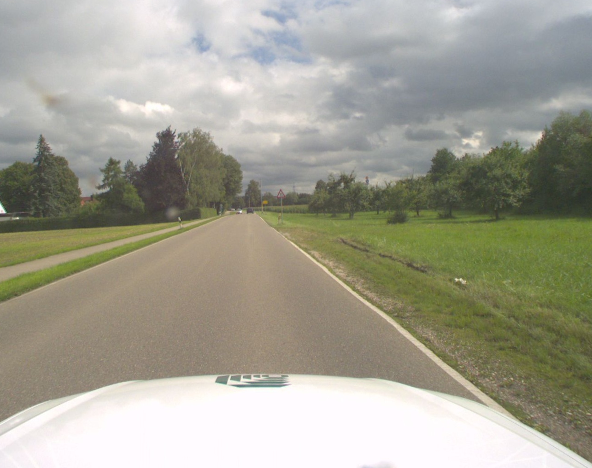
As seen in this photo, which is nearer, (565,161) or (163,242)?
(163,242)

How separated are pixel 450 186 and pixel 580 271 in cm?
4648

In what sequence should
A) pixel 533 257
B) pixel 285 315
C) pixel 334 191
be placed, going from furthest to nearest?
pixel 334 191 → pixel 533 257 → pixel 285 315

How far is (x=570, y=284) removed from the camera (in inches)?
302

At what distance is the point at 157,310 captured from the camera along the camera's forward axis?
6.62 metres

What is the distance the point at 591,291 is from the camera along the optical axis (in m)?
7.07

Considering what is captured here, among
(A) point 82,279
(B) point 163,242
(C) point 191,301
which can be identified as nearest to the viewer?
(C) point 191,301

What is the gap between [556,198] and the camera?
58741mm

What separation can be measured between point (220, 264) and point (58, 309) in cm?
546

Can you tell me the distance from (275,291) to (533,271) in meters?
4.86

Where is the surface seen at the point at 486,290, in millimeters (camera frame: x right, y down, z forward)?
(3060, 892, 7838)

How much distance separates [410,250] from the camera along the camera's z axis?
1327 cm

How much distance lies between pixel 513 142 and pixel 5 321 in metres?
77.0

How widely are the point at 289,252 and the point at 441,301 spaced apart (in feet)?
26.3

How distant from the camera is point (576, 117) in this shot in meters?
54.0

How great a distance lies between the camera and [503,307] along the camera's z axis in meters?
7.00

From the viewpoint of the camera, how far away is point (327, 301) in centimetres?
734

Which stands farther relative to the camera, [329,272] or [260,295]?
[329,272]

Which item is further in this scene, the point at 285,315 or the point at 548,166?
the point at 548,166

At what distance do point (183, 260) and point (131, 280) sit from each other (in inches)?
143

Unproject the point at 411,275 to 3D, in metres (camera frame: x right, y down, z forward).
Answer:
(2.38, 0.85, 9.95)

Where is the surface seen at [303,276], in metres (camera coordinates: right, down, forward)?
(0.10, 0.92, 10.01)

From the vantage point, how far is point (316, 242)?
1922cm
